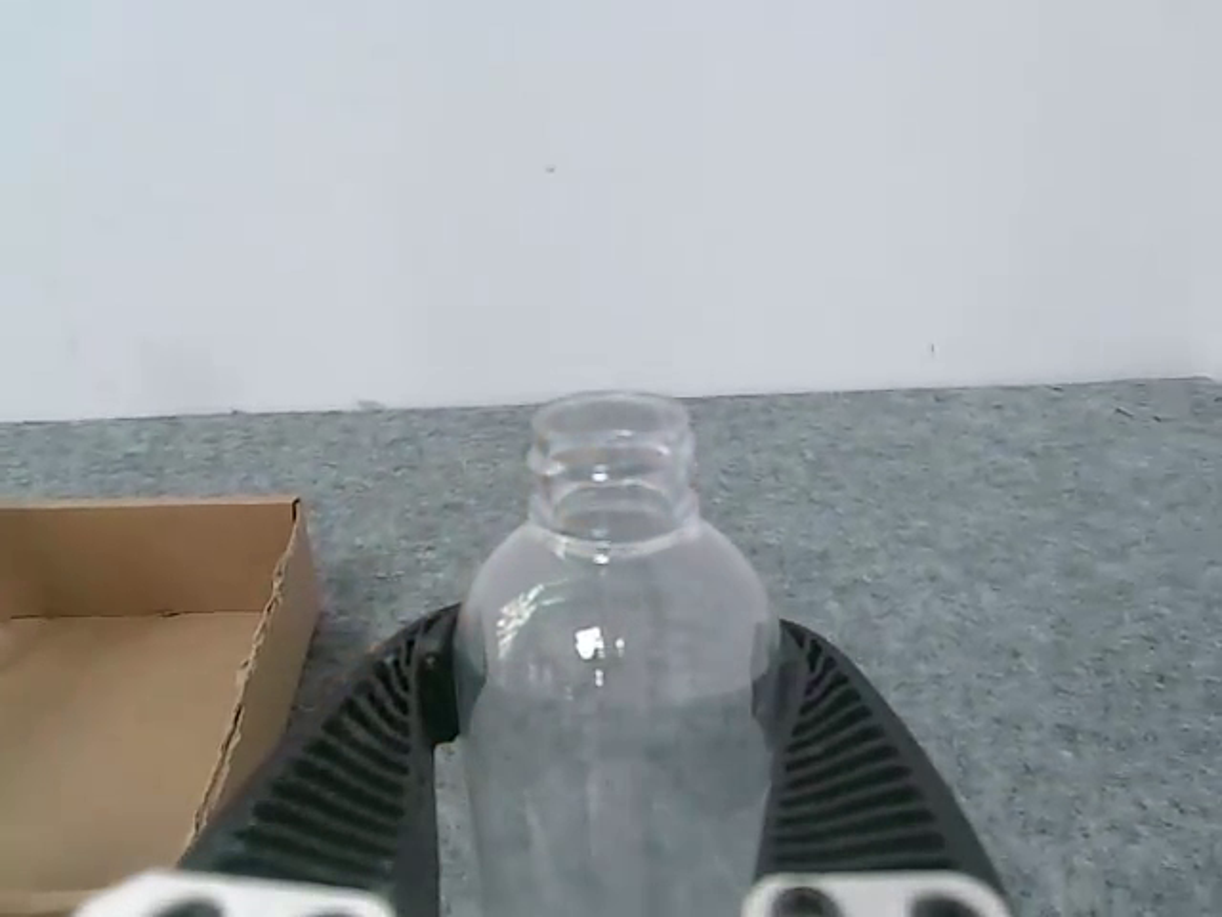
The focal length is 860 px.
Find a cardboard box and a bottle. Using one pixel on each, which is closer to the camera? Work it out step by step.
Cardboard box: pixel (159, 631), depth ≈ 34.4 cm
Bottle: pixel (617, 639), depth ≈ 11.0 cm
Compare the depths: 11.0 < 34.4
Closer to the camera: bottle
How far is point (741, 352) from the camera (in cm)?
52.2
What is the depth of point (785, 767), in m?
0.096
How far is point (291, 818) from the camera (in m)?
0.083
